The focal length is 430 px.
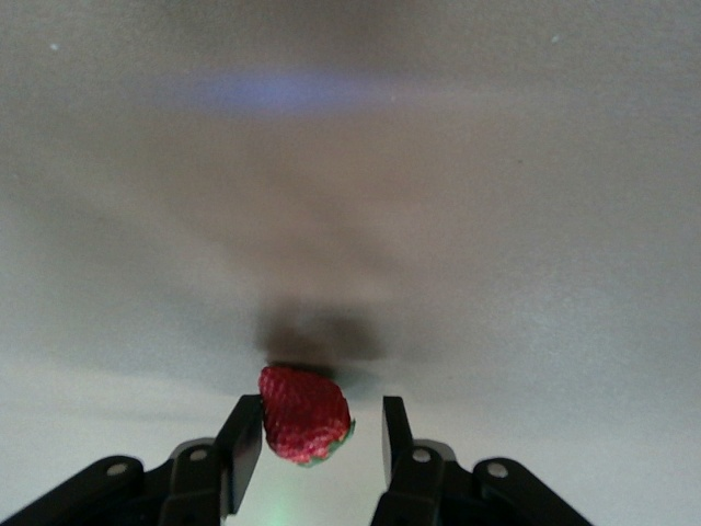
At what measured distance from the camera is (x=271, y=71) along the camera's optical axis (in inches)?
3.43

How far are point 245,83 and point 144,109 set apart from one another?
0.081 feet

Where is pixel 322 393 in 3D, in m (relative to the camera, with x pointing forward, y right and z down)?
(0.150, -0.011, 0.046)

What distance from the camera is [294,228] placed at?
0.115m

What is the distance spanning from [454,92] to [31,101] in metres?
0.093

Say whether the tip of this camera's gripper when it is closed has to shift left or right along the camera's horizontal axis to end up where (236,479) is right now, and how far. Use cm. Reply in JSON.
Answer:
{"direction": "left", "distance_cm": 2.4}

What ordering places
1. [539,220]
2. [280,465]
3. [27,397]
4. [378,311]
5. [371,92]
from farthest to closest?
[280,465], [27,397], [378,311], [539,220], [371,92]

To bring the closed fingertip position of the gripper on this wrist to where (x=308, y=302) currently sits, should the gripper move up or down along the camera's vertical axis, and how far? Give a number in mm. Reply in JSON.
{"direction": "up", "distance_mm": 48}

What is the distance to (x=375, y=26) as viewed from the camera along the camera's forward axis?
8.1 centimetres

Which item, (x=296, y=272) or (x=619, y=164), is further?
(x=296, y=272)

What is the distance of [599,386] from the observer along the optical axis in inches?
6.42

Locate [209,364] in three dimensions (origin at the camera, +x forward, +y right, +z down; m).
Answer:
(0.161, -0.055, 0.038)

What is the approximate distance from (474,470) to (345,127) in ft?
0.304

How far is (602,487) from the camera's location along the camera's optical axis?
0.230m

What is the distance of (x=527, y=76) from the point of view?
0.282ft

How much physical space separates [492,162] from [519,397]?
11.0cm

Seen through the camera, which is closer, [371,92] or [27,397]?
[371,92]

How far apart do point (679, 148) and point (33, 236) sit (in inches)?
6.64

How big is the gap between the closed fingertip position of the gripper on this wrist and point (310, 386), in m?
0.021

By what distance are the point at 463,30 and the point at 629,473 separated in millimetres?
239

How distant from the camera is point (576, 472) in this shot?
219 millimetres

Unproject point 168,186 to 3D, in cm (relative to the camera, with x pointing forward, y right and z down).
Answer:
(10.7, -4.7, -2.0)

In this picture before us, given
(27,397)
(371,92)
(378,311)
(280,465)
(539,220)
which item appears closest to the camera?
(371,92)

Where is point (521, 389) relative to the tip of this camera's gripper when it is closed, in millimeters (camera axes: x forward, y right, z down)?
(2, 77, -11)

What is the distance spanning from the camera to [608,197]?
105 mm

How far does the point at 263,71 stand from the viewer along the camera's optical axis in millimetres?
87

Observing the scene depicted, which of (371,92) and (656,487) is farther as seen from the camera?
(656,487)
